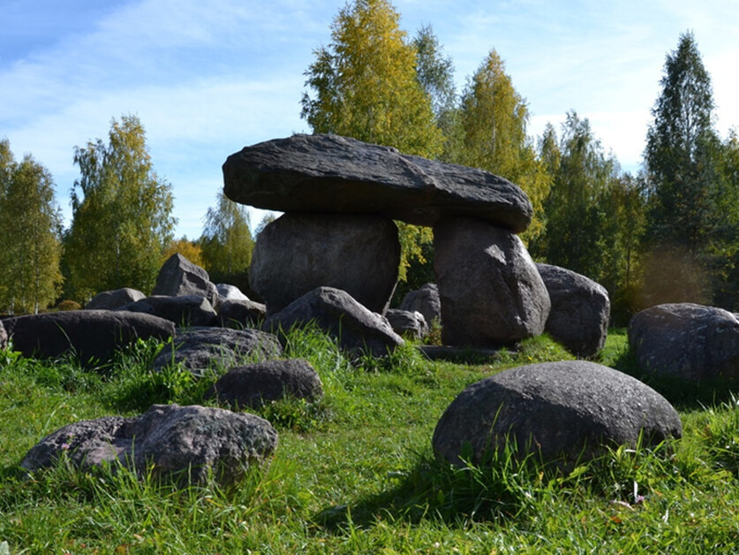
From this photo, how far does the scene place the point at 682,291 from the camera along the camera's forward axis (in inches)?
1339

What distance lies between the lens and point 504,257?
45.1ft

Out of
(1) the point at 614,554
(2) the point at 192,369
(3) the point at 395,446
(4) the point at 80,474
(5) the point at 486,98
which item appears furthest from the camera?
(5) the point at 486,98

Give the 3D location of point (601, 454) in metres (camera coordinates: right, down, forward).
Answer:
(1.54, 1.18, 5.29)

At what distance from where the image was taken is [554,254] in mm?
42824

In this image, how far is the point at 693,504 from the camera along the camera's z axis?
4.85 m

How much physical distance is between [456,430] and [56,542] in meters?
2.58

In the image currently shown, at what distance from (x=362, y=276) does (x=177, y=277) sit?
9125 millimetres

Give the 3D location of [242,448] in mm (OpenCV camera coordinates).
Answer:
(-840, 1129, 5306)

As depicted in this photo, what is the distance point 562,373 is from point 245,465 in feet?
7.75

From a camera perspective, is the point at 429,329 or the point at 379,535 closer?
the point at 379,535

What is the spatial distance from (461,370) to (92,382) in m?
4.98

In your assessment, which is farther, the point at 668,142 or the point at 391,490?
the point at 668,142

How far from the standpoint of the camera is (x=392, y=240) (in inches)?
577

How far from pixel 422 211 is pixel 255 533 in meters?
10.2

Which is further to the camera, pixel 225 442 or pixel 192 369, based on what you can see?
pixel 192 369

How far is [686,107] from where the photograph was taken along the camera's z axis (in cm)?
4042

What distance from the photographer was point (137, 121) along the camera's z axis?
38828 millimetres

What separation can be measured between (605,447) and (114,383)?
6129 mm

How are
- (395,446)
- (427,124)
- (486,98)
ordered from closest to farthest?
(395,446)
(427,124)
(486,98)

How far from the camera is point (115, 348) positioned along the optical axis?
35.0ft

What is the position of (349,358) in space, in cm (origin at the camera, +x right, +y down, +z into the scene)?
(-28, 111, 1100)

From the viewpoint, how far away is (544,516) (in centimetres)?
463
